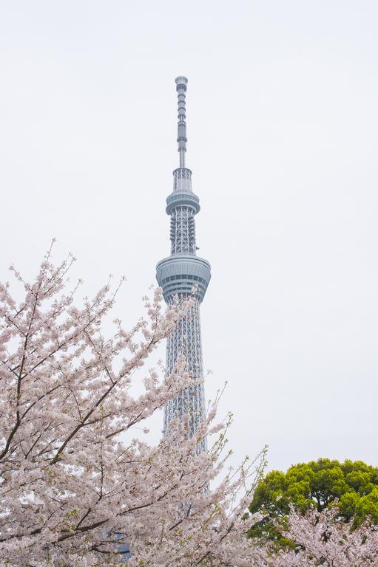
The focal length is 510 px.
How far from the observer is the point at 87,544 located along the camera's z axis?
618 cm

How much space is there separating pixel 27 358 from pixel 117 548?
285cm

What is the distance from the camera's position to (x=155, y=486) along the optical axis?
20.7 ft

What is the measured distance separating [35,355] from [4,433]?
1.09 metres

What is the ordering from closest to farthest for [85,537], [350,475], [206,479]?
[85,537], [206,479], [350,475]

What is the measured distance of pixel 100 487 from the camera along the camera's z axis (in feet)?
19.1

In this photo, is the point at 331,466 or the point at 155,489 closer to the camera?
the point at 155,489

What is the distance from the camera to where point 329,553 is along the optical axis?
12.3 meters

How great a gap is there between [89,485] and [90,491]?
0.30 feet

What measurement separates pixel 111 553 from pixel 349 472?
1826cm

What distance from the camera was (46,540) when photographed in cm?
562

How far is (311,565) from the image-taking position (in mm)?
10805

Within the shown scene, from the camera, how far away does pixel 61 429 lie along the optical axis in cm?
680

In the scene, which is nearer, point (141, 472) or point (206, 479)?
point (141, 472)

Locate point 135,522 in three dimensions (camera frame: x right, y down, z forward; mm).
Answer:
(-661, 2929, 6199)

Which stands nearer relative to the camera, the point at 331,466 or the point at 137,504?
the point at 137,504

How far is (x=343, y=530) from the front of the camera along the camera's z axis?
14.0 m

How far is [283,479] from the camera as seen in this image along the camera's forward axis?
21.8 m

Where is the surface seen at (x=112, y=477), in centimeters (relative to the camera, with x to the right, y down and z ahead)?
(-89, 226, 588)

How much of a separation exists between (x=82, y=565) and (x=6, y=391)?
2.17 metres

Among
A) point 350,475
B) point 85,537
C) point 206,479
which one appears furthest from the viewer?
point 350,475

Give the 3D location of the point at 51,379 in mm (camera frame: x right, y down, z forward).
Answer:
(-1661, 1156, 6113)

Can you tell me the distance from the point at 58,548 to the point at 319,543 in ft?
27.6
